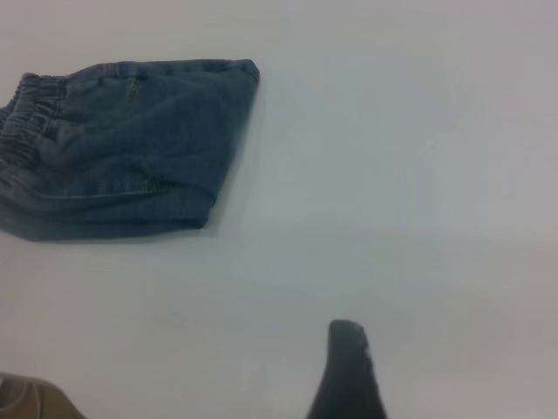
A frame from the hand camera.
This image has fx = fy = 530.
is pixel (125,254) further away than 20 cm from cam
yes
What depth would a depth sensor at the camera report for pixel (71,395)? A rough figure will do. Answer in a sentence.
The camera is 41 cm from pixel (71,395).
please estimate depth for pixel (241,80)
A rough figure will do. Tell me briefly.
57 cm from the camera.
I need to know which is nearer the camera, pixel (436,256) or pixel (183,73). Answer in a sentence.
It's pixel (436,256).
